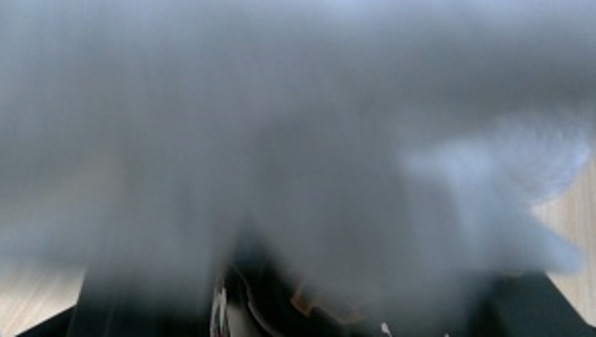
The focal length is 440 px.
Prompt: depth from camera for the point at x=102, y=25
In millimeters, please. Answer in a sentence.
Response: The distance from the camera to the point at x=102, y=25 comes out to 52 millimeters.

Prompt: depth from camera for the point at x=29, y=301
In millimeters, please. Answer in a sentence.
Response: The distance from the camera to the point at x=29, y=301 comes out to 199 millimeters.

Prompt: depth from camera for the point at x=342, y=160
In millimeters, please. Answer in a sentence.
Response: The distance from the camera to the point at x=342, y=160 comes out to 59 millimeters.

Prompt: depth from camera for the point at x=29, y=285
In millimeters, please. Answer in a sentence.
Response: The distance from the camera to the point at x=29, y=285 comes out to 203 millimeters.

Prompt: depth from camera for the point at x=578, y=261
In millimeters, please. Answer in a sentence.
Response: The distance from the camera to the point at x=578, y=261 comes out to 212 millimeters.

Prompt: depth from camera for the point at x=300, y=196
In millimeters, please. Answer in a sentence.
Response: The distance from the camera to the point at x=300, y=196 comes out to 61 millimeters.

